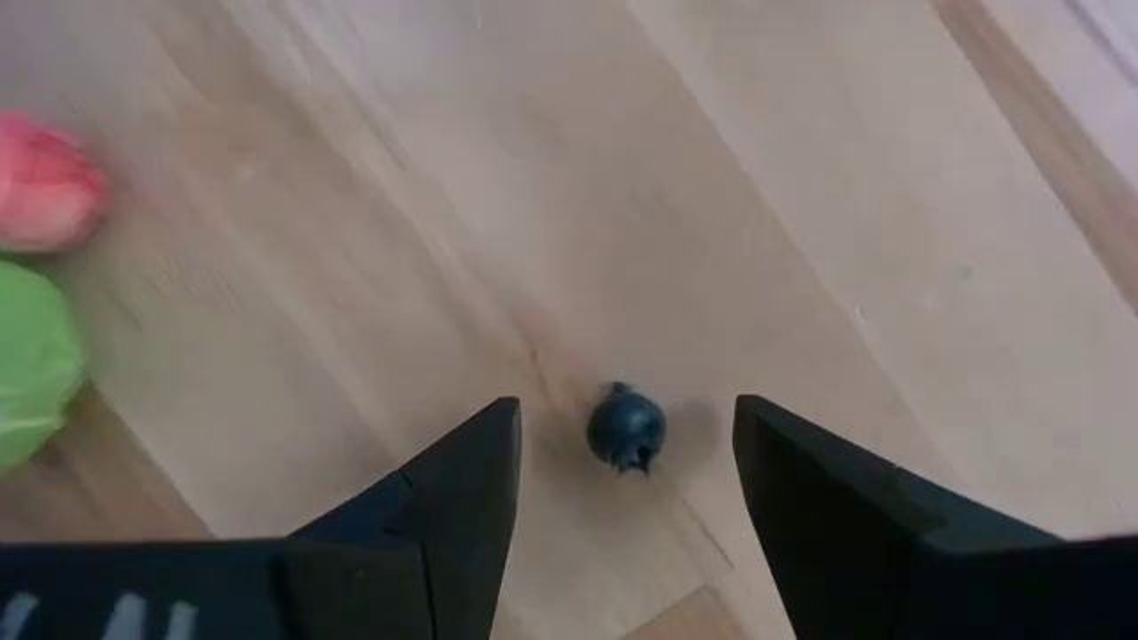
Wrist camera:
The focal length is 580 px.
the small dark berry at (626, 427) width estimate (inches) = 0.6
camera depth of the small dark berry at (626, 427) (inches) = 4.3
